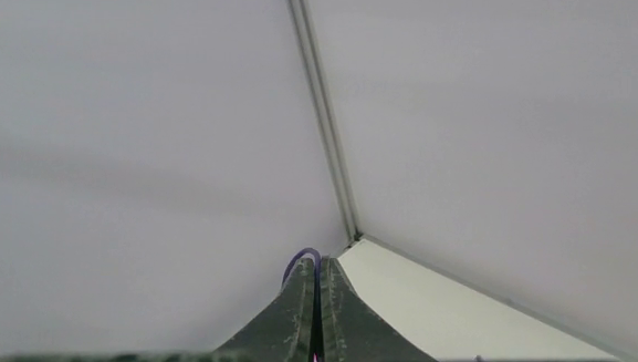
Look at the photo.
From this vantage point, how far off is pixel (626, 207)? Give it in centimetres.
62.9 cm from the camera.
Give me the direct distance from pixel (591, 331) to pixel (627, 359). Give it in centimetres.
6.5 cm or so.
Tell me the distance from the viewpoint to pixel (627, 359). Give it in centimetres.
That's 72.6 cm.
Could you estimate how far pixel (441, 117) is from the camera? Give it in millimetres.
Somewhere near 797 mm.
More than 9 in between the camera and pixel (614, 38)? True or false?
True
